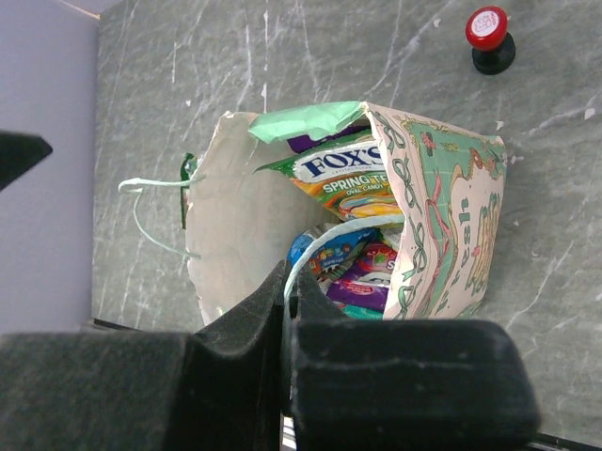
less depth (the surface at (89,35) vs the surface at (254,17))	the surface at (254,17)
farther from viewpoint the surface at (213,207) vs the surface at (369,61)	the surface at (369,61)
the surface at (541,28) distance from viewpoint	14.8 inches
